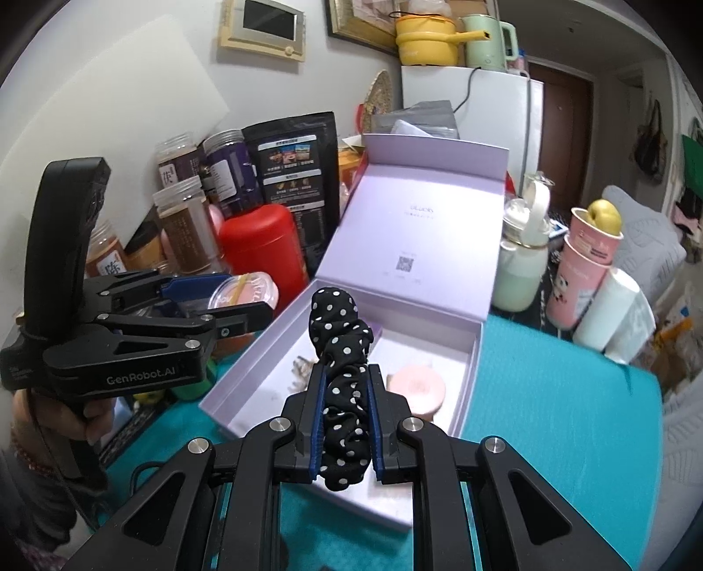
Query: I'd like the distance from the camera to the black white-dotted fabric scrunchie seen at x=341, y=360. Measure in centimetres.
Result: Around 10.8cm
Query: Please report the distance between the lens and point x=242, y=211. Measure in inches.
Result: Around 12.7in
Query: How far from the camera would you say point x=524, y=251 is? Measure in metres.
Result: Around 0.293m
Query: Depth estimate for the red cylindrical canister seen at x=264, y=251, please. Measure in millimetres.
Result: Around 303mm
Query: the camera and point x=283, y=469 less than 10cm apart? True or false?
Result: True
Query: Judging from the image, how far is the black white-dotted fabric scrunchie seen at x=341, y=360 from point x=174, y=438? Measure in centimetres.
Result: Around 27.3cm
